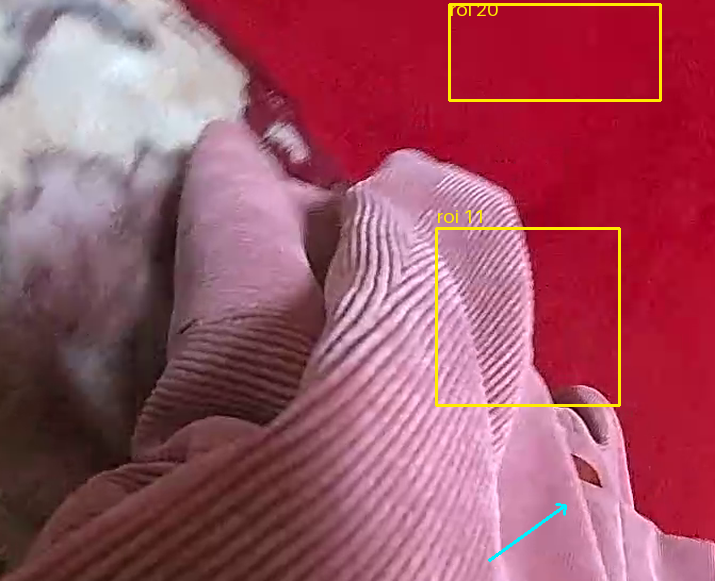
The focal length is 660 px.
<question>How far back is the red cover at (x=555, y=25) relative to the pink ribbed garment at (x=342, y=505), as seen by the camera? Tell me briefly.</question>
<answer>The red cover at (x=555, y=25) is 30.2 cm farther back.</answer>
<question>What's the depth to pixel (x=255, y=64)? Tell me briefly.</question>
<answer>That's 28.7 cm.</answer>
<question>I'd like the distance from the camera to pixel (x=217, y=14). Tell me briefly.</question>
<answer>Estimated at 29.6 cm.</answer>
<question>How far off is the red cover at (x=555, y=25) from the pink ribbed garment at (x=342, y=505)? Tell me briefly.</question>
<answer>approx 37.5 cm</answer>
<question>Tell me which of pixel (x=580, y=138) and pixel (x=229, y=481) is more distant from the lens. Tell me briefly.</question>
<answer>I think pixel (x=580, y=138).</answer>
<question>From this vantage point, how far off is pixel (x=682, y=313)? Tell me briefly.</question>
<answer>It's 39.2 cm away.</answer>
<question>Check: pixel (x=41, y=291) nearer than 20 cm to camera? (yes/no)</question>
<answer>Yes</answer>
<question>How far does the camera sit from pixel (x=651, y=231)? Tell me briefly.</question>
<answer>It's 38.5 cm away.</answer>
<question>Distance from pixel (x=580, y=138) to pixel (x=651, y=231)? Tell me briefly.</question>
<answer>Estimated: 7.6 cm.</answer>
